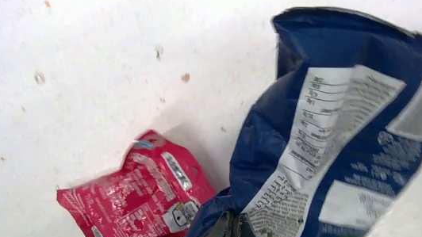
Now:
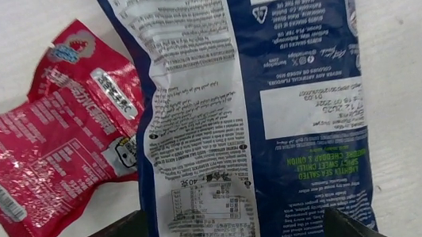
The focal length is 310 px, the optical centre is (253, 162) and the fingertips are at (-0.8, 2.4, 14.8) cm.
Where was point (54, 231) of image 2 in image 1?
out of view
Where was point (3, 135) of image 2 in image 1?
[102, 198]
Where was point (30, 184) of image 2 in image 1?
[115, 232]
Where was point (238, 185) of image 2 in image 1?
out of view
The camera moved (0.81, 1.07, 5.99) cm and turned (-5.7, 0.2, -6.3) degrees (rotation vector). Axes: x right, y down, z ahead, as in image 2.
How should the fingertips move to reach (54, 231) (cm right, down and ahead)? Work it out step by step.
In image 1: out of view, so can't triangulate
Depth by eye ≈ 15.2 cm
Right of the camera = (x - centre x) * depth / focal length = (54 - 253) * 15.2 / 310 = -9.8 cm
Down from the camera = (y - centre y) * depth / focal length = (231 - 162) * 15.2 / 310 = 3.4 cm
From the fingertips = (right, down, depth) - fingertips = (-9.8, 3.4, 15.2) - (-0.8, 2.4, 14.8) = (-9.0, 1.0, 0.4) cm
Would closing now pinch that exact spot? no
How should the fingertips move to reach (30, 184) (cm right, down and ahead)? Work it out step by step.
In image 1: (115, 232)
Lens distortion: small
Without the rotation = (115, 232) rotated by (5.7, -0.2, 6.3) degrees = (111, 185)
Parallax in x = 111 - 30 = 81 px
Pixels from centre = 111 - 253 = -142 px
Depth = (focal length * move right - pixels from centre * move ahead) / parallax = (310 * 0.81 - (-142) * 5.99) / 81 = (251.1 - (-850.58)) / 81 = 1101.68 / 81 = 13.6 cm
Right of the camera = (x - centre x) * depth / focal length = (30 - 253) * 13.6 / 310 = -9.8 cm
Down from the camera = (y - centre y) * depth / focal length = (184 - 162) * 13.6 / 310 = 1.0 cm
From the fingertips = (right, down, depth) - fingertips = (-9.8, 1.0, 13.6) - (-0.8, 2.4, 14.8) = (-9.0, -1.4, -1.2) cm
Would closing now pinch that exact spot? no
